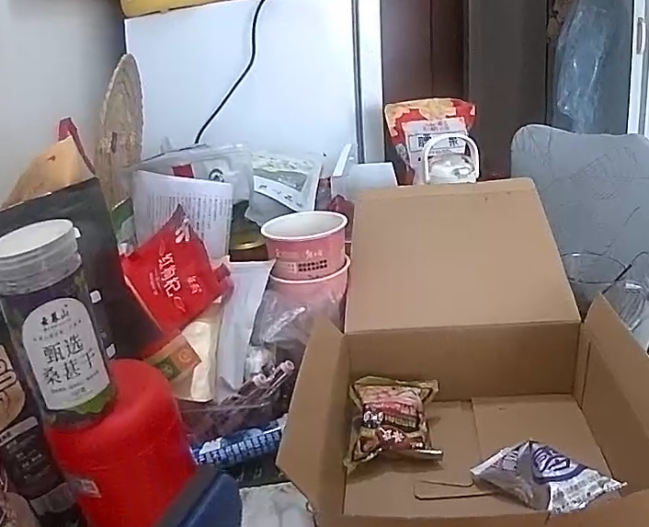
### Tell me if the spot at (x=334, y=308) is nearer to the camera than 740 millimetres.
Yes

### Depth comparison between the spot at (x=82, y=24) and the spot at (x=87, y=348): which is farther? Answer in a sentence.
The farther one is the spot at (x=82, y=24).

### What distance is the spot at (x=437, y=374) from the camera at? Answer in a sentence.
The depth is 534 millimetres.

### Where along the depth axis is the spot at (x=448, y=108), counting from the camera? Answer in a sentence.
It's about 1005 millimetres away.

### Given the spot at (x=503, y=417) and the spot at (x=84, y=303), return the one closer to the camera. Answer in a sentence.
The spot at (x=84, y=303) is nearer the lens.

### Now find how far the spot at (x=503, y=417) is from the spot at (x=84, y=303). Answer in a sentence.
They're about 387 millimetres apart.

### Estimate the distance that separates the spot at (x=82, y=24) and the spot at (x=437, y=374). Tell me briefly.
Just about 925 millimetres.

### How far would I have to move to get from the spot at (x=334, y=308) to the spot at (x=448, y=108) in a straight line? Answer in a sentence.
I'd say 609 millimetres.

